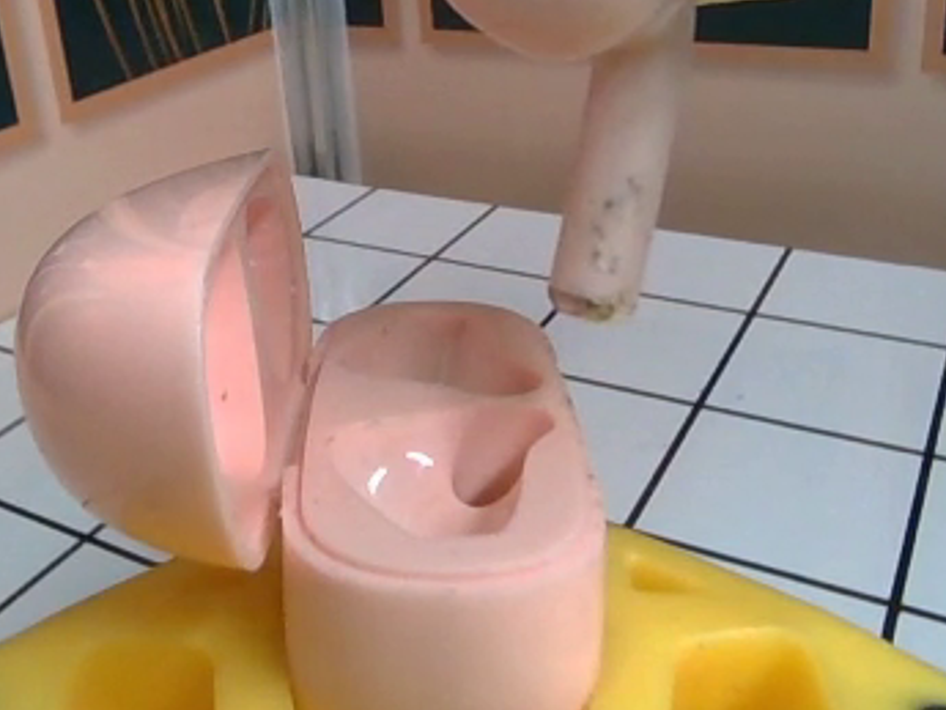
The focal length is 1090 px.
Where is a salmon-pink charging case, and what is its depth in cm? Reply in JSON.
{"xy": [407, 448], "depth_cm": 8.0}
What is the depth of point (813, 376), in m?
0.529
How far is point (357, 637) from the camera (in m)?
0.067
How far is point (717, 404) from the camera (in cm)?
51.5
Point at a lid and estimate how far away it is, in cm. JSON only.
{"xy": [165, 327], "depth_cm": 7.1}
